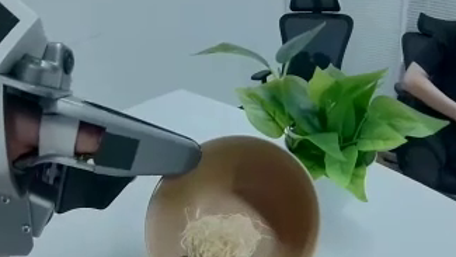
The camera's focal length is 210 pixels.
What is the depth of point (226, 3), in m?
1.596
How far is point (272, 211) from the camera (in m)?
0.168
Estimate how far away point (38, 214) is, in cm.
10.7
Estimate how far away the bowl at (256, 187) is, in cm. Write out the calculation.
Physical span ≈ 12.5 cm
Opposite edges: (151, 198), (318, 204)
Span in pixels = √((318 − 151)² + (204 − 198)²) = 167 px
Distance from the camera = focal length × physical span / span in pixels = 210 × 12.5 / 167 = 15.7 cm
